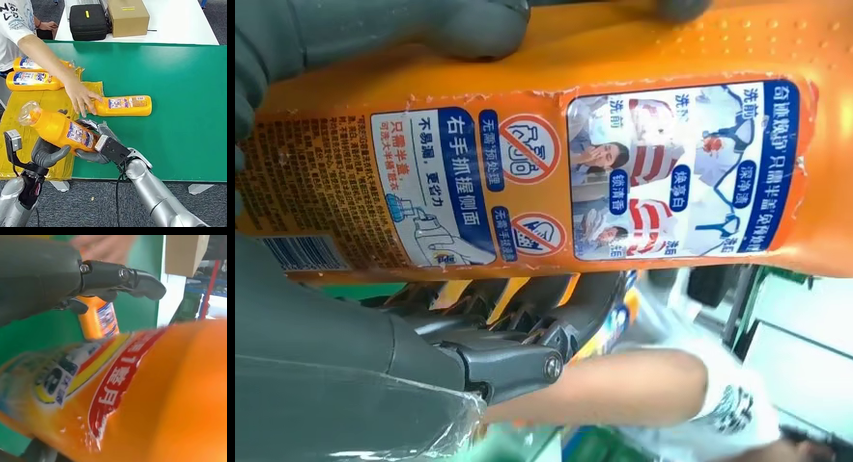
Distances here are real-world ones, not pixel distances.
What is the Euclidean distance between the spot at (704,93) and the spot at (669,171)? Tell me briefly.
It's about 0.7 inches.
So how far is the spot at (327,107) from the spot at (486,88)? Tell me briefly.
Around 1.6 inches, point to point.
Estimate how far from the lens the spot at (327,107) is. Tell me briefly.
Approximately 3.9 inches.
What's the straight distance from the spot at (567,95) over to the spot at (411,141)? Tell me briefly.
Around 1.5 inches.
Compute the depth of the spot at (411,141) in camera coordinates. Tell me briefly.
I'd estimate 3.9 inches.
Estimate depth: the spot at (517,122). Tell me briefly.
I'd say 3.8 inches.
